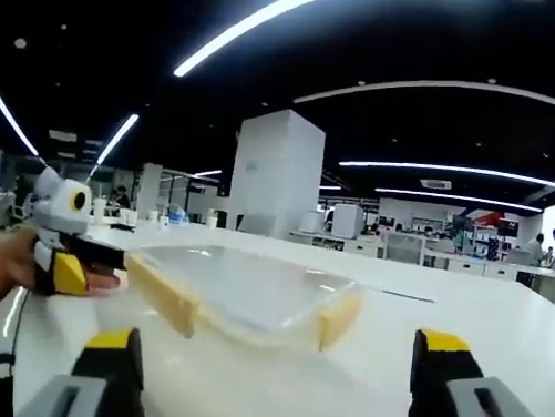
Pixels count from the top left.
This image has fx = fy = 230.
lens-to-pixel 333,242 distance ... 2.93 meters
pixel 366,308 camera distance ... 0.32 meters
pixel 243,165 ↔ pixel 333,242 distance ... 1.89 meters
